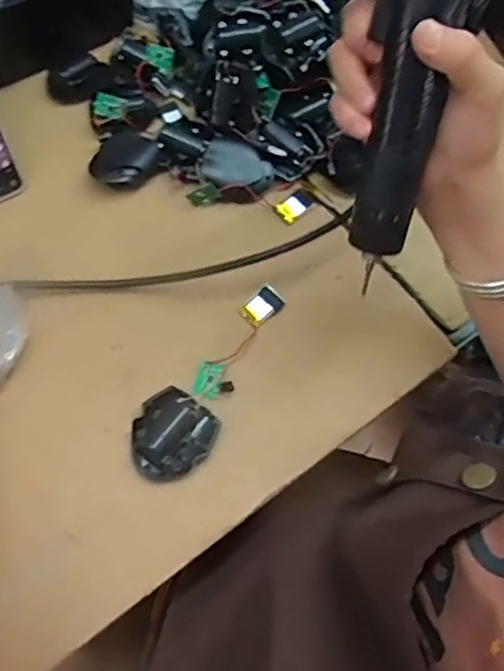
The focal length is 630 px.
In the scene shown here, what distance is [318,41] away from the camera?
0.525 m

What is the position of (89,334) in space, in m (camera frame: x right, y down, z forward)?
(-0.120, -0.001, 0.461)

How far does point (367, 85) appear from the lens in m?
0.355

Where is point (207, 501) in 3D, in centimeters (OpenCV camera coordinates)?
(-3.1, 11.0, 43.7)

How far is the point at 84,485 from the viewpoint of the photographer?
1.391ft

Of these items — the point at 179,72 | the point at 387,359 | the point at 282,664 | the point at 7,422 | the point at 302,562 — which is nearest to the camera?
the point at 282,664

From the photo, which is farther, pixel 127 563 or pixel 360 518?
pixel 127 563

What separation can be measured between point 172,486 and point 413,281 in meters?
0.252

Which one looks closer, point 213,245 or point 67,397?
point 67,397

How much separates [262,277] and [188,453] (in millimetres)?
154

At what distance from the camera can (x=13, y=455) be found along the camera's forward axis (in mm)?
415

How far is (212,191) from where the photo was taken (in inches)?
20.24

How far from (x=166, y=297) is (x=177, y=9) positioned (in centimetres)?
30.2

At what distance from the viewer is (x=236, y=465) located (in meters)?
0.446

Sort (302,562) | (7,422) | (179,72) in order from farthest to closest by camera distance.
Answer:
(179,72) → (7,422) → (302,562)

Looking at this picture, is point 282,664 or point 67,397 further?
point 67,397

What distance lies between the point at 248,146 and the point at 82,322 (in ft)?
0.659

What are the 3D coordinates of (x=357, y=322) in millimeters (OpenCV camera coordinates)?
(83, -12, 513)

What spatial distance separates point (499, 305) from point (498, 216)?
0.240 ft

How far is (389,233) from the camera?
372mm

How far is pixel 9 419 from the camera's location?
0.423m

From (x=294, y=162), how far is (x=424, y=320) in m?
0.168

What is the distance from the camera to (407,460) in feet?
1.309
